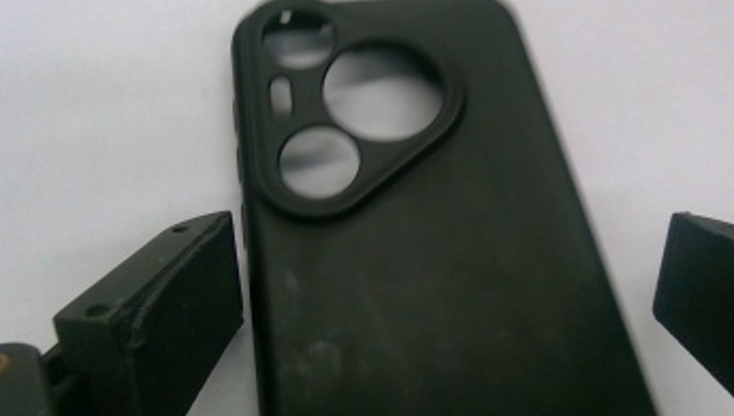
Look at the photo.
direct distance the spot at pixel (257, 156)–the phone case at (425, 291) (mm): 47
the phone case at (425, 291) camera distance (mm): 95
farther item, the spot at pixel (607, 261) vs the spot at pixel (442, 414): spot at pixel (607, 261)
